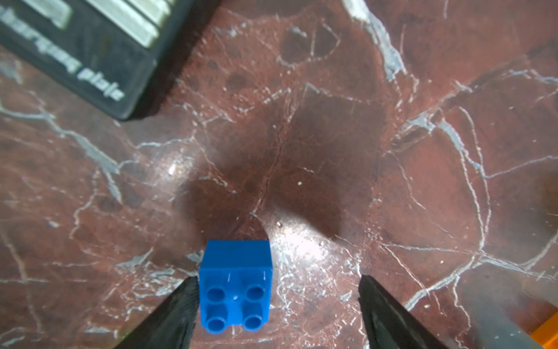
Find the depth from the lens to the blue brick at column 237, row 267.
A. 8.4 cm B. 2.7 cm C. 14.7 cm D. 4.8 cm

A

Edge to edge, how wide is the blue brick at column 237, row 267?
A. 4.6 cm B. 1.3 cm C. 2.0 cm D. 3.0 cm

D

